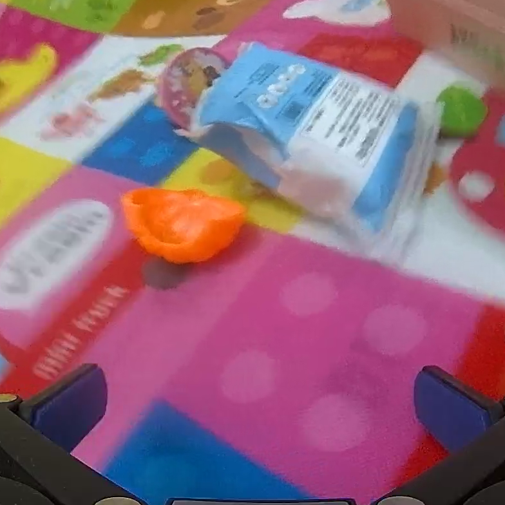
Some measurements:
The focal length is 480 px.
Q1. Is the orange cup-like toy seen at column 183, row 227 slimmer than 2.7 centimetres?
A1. no

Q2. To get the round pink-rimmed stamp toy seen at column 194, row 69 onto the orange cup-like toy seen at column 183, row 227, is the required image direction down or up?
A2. down

